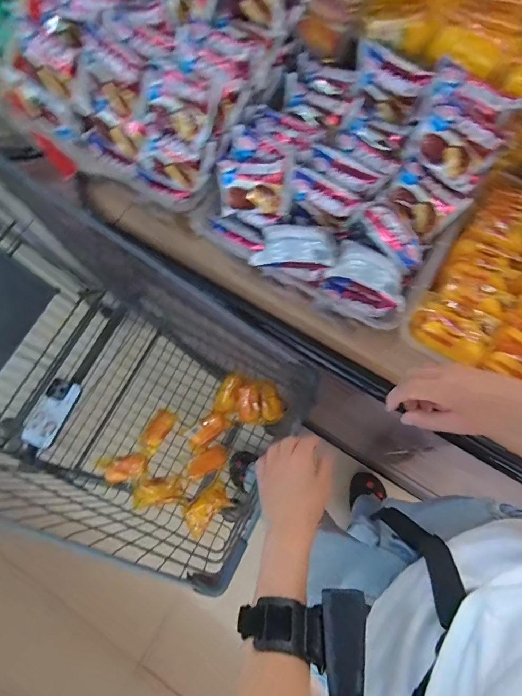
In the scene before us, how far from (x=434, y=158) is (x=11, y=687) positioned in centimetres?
154.9

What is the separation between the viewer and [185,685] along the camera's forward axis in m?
1.053

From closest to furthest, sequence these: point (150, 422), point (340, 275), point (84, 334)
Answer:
1. point (340, 275)
2. point (150, 422)
3. point (84, 334)

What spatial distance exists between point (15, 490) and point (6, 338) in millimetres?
296

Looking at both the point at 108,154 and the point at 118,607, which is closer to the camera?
the point at 108,154

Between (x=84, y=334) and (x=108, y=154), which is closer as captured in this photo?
(x=108, y=154)

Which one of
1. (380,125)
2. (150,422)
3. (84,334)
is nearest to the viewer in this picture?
(380,125)

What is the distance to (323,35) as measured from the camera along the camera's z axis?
534mm

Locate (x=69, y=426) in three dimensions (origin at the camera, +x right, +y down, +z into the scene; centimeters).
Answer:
(-41.9, 17.3, 85.6)

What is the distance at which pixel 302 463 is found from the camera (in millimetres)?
431

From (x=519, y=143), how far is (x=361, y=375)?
0.373 m

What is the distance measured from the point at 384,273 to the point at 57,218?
2.091 ft

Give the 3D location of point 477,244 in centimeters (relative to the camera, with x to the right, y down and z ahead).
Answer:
(28.4, -13.6, 51.4)

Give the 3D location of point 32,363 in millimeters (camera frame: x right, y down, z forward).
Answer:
(-481, 32, 822)

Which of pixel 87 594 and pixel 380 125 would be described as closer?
pixel 380 125

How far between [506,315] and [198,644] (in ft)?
3.824

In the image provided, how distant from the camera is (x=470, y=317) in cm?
46.8

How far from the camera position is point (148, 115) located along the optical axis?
49.4cm

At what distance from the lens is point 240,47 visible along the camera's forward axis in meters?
0.479

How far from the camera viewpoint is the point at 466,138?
0.465 m

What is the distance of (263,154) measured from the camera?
489 millimetres

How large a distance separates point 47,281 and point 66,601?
0.938 m

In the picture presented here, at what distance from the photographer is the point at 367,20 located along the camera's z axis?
498 millimetres
